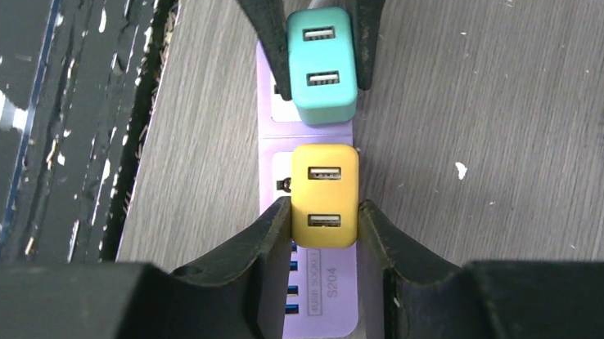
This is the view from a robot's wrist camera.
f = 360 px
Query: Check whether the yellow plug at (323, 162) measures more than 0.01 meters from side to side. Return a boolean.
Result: true
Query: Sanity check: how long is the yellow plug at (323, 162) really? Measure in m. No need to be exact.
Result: 0.04 meters
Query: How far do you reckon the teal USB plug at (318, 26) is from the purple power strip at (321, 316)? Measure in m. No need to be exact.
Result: 0.14 meters
